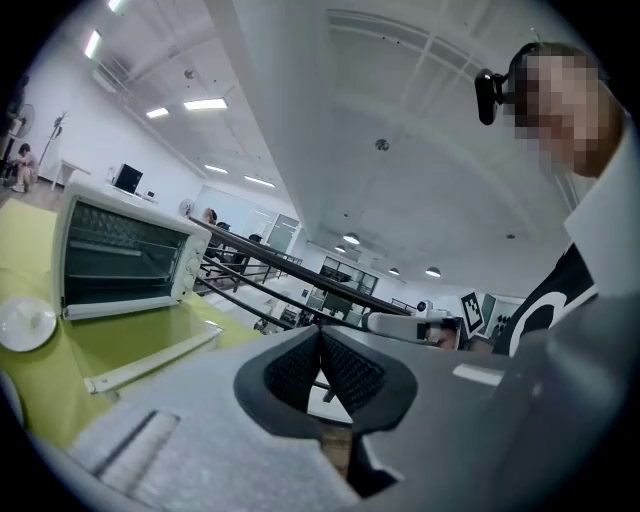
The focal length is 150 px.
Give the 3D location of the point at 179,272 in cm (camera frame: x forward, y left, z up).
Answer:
(36.6, 43.1, -5.9)

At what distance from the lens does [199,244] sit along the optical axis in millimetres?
402

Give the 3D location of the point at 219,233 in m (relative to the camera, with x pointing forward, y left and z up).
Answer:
(0.979, 0.725, 0.145)

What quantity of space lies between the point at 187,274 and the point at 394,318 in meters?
0.563

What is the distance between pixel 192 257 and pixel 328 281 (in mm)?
715

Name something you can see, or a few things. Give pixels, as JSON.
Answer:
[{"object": "oven", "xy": [121, 255]}]

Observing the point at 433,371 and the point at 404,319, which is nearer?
the point at 433,371

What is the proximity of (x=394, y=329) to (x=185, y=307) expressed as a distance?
0.602m

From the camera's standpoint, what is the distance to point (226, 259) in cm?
244.0

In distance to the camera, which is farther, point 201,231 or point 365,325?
point 201,231

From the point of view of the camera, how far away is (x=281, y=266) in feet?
3.101

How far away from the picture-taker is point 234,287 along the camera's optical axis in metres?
2.239

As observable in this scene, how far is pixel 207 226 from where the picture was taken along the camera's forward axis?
3.250ft

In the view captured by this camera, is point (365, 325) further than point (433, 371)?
Yes

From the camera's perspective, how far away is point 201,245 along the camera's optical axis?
1.344 ft

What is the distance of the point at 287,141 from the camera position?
1.651 meters

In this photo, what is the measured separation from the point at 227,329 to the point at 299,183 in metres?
2.800

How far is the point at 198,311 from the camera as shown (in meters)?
0.424
